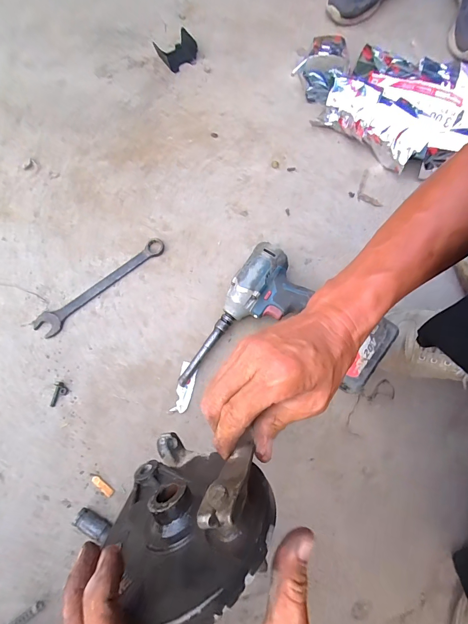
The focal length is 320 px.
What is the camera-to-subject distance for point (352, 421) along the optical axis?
49.0cm

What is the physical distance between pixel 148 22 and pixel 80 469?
2.946 feet

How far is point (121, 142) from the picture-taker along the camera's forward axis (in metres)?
0.62

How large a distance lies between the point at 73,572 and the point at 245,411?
14.2cm

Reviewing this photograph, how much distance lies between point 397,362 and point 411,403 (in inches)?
2.64

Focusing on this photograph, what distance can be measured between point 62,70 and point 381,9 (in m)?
0.70

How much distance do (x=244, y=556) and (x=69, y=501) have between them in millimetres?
391

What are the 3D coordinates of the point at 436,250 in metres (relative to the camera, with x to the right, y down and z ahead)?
(0.175, -0.053, 0.277)

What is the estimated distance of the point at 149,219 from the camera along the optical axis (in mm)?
585

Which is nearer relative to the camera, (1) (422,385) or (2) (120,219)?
(1) (422,385)

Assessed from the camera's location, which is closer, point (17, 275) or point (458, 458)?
point (458, 458)

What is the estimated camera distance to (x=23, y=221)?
22.61 inches

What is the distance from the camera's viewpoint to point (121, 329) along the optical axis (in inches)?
20.68

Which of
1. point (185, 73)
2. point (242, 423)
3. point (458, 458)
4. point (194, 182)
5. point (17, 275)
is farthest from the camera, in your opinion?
point (185, 73)

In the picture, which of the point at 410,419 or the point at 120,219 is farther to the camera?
the point at 120,219

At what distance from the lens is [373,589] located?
0.43 metres

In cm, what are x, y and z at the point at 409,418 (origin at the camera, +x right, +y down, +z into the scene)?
(26.6, 16.1, 48.6)

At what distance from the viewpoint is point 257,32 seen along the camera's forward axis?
0.71 meters

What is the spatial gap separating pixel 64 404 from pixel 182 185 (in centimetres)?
42.8

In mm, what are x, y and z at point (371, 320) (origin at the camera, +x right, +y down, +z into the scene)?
(114, 7, 265)

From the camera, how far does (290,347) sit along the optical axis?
23.6cm

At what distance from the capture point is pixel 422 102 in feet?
1.94

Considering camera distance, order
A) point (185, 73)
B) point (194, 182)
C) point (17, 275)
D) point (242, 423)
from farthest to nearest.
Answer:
point (185, 73) → point (194, 182) → point (17, 275) → point (242, 423)
